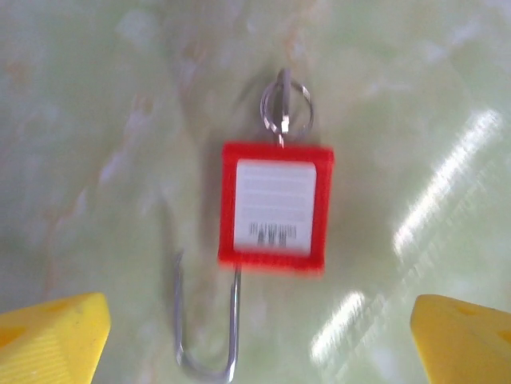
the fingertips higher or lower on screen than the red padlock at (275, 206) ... Lower.
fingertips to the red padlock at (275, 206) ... 1.2 inches.
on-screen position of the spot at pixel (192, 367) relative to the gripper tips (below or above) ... Below.
